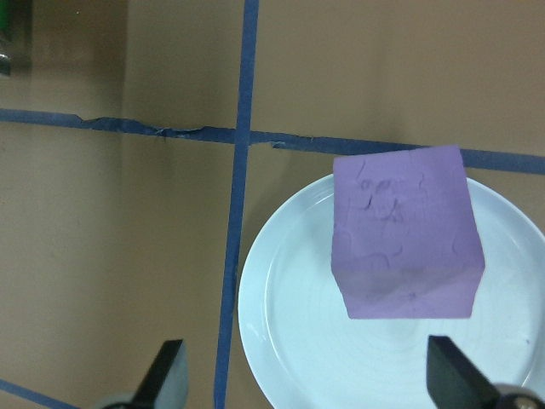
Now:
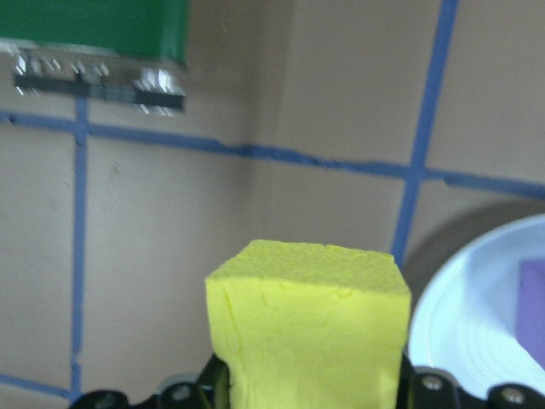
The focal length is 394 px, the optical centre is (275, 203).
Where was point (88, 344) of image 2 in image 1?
out of view
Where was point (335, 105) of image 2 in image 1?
[168, 75]
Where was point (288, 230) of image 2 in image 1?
[136, 200]
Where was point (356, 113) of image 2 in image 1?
[186, 82]
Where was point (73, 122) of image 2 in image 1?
out of view
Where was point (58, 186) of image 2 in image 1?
out of view
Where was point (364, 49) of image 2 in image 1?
[190, 22]
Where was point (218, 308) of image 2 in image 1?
moved
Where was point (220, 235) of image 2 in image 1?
[81, 207]
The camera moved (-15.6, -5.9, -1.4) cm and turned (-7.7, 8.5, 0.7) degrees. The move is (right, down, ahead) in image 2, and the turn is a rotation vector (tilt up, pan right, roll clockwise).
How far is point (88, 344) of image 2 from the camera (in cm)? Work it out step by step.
Same point in image 1: out of view, so can't triangulate
Depth ≈ 33.8 cm
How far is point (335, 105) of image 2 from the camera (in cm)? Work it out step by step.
Same point in image 1: (168, 75)
Lens distortion: small
Without the rotation = (168, 75) rotated by (7.7, -8.5, -0.7) degrees = (92, 6)
Shift in x = 92 - 335 = -243 px
Pixels from centre = 92 - 275 = -183 px
Depth = (focal length * move right - pixels from centre * move ahead) / shift = (394 * (-15.6) - (-183) * (-1.4)) / (-243) = (-6146.4 - 256.2) / (-243) = -6402.6 / (-243) = 26.3 cm
